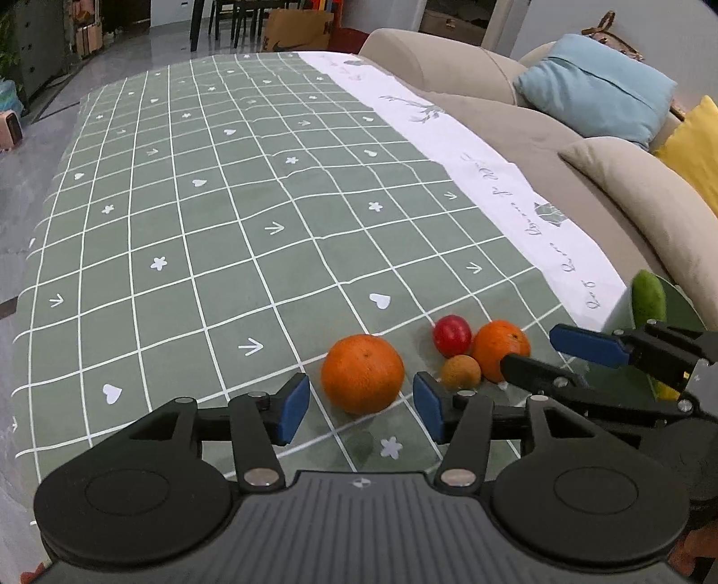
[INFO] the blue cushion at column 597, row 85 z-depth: 62.7 centimeters.
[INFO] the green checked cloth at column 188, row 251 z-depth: 23.8 centimeters.
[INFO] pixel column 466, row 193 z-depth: 36.3 centimeters.
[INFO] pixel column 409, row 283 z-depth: 26.0 centimeters.
